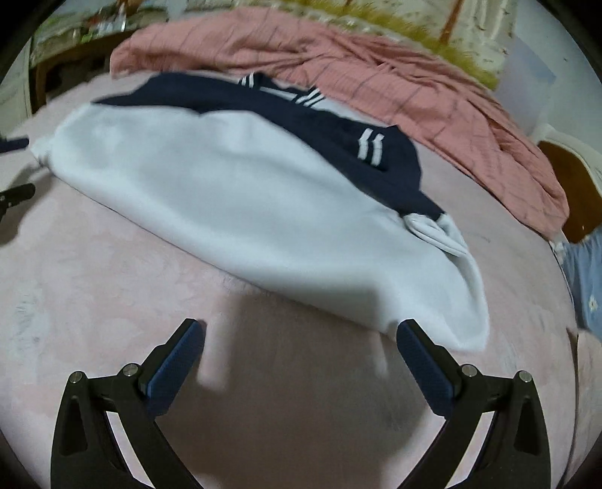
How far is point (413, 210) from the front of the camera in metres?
0.190

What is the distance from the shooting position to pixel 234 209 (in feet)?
0.477

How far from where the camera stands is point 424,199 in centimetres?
19.2

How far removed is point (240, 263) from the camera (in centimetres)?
12.7

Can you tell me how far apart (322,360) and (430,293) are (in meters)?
0.083

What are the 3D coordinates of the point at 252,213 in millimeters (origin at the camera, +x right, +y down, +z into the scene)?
(-31, -26, 147)

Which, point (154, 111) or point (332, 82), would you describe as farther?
point (332, 82)

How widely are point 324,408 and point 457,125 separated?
62.4cm

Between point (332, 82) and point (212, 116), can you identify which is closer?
point (212, 116)

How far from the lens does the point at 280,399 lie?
0.099m

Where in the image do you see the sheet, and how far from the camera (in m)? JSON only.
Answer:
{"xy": [113, 301], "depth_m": 0.095}

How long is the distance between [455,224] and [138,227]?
13.71 inches

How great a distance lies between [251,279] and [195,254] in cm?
3.8

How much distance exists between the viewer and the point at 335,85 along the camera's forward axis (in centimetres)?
45.3

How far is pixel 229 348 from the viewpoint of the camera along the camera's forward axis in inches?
4.24

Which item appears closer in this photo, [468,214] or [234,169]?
[234,169]

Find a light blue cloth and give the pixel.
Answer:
[587,286]

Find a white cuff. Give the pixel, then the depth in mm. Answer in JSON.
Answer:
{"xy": [437, 233], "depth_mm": 169}

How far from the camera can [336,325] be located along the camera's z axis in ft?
0.432

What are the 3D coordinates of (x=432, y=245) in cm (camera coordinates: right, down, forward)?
(10.7, -0.6, 16.7)
